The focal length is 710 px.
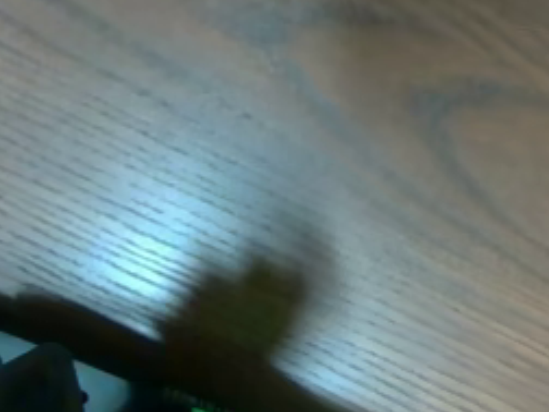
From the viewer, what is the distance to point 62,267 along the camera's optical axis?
354mm

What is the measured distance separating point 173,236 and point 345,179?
85 mm

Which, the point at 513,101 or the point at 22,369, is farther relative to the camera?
the point at 513,101

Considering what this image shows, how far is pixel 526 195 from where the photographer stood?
0.343 meters

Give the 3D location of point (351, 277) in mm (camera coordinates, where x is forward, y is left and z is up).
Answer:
(352, -39, -35)

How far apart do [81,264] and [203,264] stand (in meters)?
0.055

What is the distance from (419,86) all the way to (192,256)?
135 mm

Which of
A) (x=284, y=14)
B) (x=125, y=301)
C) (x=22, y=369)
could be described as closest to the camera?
(x=22, y=369)

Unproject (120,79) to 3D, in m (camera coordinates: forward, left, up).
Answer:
(0.339, 0.069, 0.059)

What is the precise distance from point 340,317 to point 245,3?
15.8cm

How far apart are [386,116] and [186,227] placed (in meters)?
0.108

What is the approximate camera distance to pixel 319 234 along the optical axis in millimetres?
349

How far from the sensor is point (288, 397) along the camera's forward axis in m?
0.363

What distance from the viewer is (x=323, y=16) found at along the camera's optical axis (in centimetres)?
33.1

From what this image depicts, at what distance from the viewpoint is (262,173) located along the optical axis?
345mm

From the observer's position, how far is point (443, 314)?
0.354 metres

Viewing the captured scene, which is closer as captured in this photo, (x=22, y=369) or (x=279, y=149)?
(x=22, y=369)

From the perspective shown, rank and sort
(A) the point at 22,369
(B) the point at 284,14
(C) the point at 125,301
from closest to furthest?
(A) the point at 22,369, (B) the point at 284,14, (C) the point at 125,301

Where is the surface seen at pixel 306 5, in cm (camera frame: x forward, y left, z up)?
(33.1, -1.5, 9.4)

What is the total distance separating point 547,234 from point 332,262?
11.1 centimetres

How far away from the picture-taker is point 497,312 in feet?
1.158

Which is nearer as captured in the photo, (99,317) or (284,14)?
(284,14)

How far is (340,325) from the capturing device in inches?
14.01
